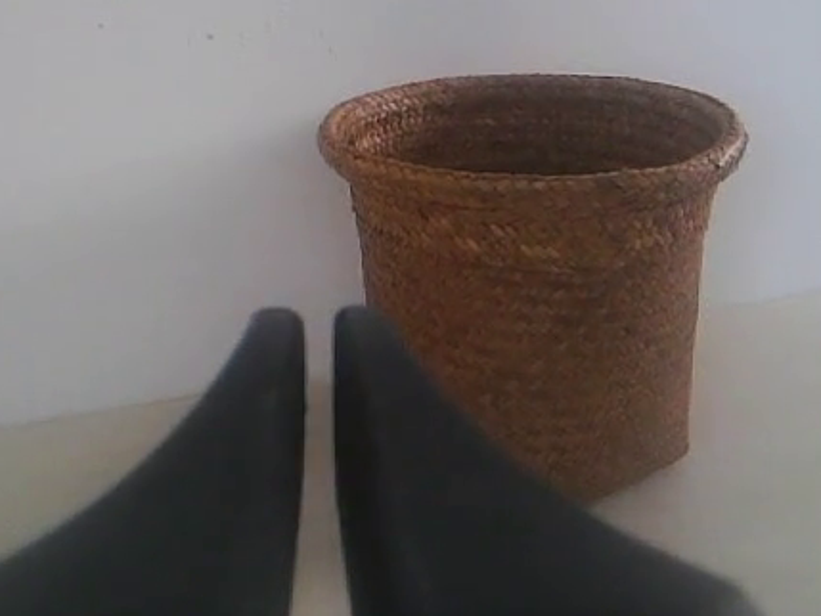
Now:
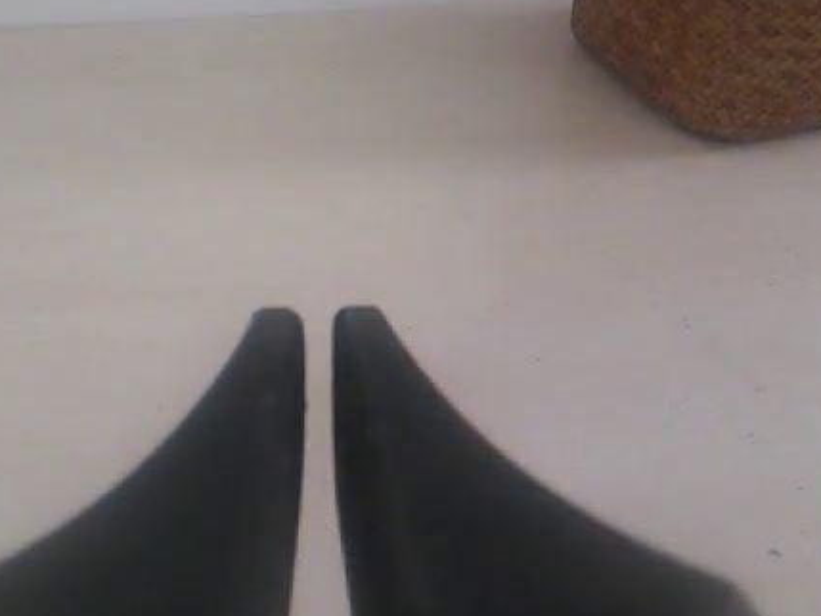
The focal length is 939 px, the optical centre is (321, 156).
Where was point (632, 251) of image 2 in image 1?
out of view
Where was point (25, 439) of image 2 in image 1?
out of view
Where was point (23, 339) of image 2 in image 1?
out of view
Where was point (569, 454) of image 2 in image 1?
out of view
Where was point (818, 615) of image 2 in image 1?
out of view
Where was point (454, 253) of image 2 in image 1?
out of view
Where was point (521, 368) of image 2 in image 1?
out of view
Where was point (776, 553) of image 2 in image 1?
out of view
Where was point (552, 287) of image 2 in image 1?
out of view
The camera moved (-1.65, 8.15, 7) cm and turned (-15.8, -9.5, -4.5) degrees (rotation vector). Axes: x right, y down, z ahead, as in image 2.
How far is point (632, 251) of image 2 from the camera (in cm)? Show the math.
In image 1: out of view, so can't triangulate
Depth by eye: about 44.1 cm
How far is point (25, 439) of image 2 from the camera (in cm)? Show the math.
In image 1: out of view, so can't triangulate
Depth by eye: about 35.2 cm
